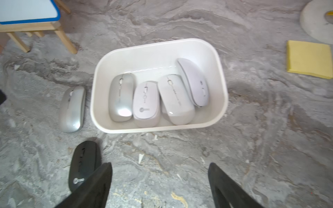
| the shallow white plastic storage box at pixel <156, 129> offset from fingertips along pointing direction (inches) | 3.7 |
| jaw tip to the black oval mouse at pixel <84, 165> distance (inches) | 8.3 |
